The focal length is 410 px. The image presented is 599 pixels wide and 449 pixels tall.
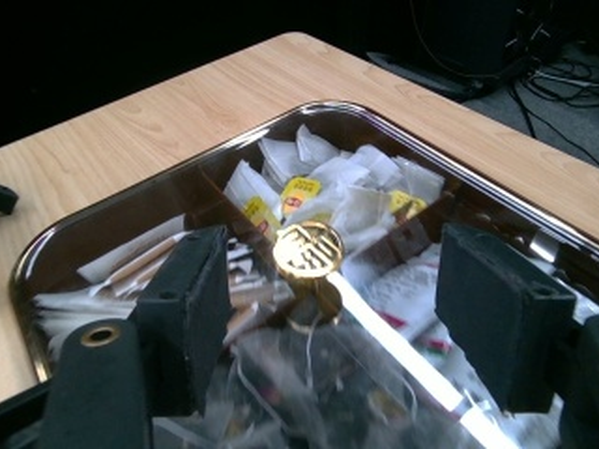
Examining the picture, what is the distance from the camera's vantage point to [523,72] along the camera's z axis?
1619 mm

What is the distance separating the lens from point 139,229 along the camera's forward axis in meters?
0.26

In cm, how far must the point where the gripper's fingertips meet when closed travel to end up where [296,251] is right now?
7.7

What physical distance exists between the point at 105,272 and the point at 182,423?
0.368 ft

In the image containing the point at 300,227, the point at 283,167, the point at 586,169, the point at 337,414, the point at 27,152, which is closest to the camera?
the point at 337,414

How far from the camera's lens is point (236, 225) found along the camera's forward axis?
25.7 cm

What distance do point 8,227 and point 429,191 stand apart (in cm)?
32.7

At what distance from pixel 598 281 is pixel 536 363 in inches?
6.94

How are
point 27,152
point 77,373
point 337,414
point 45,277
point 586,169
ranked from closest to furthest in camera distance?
point 77,373 < point 337,414 < point 45,277 < point 586,169 < point 27,152

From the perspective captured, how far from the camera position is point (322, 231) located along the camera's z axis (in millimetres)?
194

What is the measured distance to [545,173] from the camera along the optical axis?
0.34 meters

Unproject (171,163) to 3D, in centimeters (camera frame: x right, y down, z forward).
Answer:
(-11.7, -5.6, 37.1)

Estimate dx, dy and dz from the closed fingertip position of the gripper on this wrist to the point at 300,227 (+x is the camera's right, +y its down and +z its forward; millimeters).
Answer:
(-8, -5, 84)

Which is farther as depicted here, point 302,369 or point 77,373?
point 302,369

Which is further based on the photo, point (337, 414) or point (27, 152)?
point (27, 152)

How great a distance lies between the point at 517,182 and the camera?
0.33m

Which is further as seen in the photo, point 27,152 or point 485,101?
point 485,101

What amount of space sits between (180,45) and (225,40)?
145 mm

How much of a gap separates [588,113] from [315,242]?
5.701 ft

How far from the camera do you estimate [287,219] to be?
0.840ft

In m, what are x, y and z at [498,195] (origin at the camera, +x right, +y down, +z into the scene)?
(0.119, -0.017, 0.242)

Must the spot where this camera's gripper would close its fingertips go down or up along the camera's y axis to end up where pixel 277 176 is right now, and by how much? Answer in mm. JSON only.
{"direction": "up", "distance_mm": 40}

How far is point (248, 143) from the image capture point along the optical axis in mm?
291

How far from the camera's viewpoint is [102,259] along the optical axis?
239 millimetres

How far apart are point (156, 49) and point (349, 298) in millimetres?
1056

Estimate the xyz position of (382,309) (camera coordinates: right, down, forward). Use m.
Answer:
(0.044, 0.045, 0.217)

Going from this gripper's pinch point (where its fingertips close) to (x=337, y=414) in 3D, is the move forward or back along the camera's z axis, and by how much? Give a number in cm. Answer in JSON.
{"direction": "forward", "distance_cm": 5.6}
